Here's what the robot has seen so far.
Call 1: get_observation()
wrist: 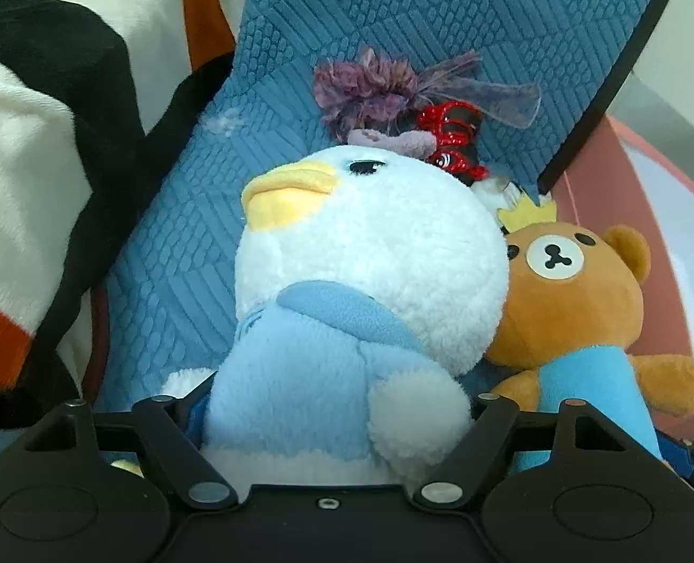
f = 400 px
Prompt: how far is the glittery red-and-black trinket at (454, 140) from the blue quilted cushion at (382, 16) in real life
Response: 132 mm

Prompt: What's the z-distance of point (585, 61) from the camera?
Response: 280 mm

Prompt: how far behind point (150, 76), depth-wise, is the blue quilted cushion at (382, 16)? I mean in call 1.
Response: 53 mm

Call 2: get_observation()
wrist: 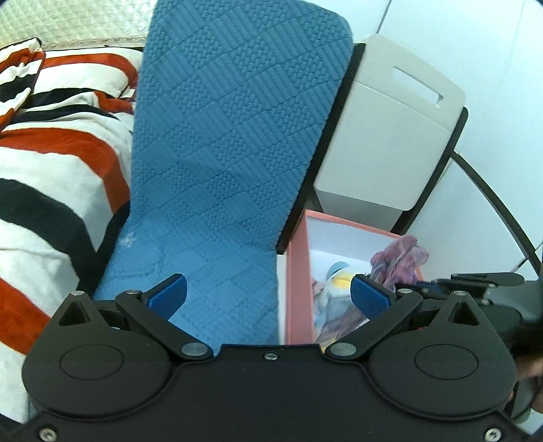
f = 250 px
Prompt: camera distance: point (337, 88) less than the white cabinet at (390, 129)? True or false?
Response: True

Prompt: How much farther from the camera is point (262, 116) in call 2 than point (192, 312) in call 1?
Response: 175 mm

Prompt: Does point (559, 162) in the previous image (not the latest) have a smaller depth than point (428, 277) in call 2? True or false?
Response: True

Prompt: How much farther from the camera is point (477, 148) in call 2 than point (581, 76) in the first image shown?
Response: 184 mm

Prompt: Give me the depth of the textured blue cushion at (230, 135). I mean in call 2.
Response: 431 mm

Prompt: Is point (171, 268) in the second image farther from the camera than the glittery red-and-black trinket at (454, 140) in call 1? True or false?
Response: True

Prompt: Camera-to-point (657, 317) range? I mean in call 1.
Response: 221 mm

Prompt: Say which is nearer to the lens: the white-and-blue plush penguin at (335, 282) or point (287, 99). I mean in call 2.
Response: Point (287, 99)

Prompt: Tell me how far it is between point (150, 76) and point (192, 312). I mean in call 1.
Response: 184 mm

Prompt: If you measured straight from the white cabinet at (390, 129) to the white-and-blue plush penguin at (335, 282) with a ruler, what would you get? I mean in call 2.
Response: 318 mm

